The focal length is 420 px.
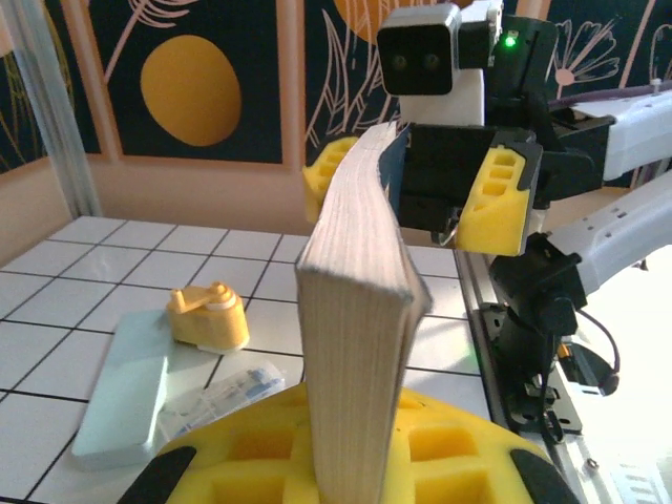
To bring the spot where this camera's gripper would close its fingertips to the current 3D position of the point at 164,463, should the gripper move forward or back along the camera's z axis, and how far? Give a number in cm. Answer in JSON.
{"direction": "back", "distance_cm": 3.3}

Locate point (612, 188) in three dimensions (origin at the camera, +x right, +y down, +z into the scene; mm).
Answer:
(467, -110, 690)

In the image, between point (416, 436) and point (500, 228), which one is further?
point (500, 228)

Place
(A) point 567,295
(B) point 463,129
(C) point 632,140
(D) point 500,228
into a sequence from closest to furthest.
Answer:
(D) point 500,228, (B) point 463,129, (C) point 632,140, (A) point 567,295

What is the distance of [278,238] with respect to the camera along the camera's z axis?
734 mm

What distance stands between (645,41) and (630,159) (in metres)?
0.399

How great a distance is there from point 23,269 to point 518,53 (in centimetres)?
71.3

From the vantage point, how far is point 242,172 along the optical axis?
2.509ft

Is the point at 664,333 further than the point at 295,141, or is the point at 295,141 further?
the point at 295,141

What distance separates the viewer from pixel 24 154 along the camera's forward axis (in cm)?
70.4

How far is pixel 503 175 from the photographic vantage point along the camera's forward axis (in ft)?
0.681

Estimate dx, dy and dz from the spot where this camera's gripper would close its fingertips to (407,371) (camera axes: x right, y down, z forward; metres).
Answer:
(0.082, 0.098, 0.377)

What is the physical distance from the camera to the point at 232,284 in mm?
612

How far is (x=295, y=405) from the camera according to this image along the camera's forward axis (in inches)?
3.15

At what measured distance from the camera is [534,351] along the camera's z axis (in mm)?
435

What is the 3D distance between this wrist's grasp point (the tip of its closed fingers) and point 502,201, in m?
0.136

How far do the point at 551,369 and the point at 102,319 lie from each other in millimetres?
556

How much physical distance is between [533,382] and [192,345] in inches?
15.31

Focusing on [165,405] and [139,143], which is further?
[139,143]

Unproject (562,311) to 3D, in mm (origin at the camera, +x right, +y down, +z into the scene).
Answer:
(217, 54, 391)

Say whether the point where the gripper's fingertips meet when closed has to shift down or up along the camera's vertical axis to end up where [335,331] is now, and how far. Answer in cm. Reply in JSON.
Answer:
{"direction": "up", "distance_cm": 2.6}

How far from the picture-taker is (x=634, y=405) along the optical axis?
1.444 ft

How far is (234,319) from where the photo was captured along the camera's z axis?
18.26 inches

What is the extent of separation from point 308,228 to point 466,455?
0.740 metres

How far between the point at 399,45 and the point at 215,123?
575 millimetres

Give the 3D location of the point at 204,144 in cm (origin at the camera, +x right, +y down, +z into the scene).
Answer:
(-23.5, -19.9, 75.0)

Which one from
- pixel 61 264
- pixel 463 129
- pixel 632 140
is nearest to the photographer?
pixel 463 129
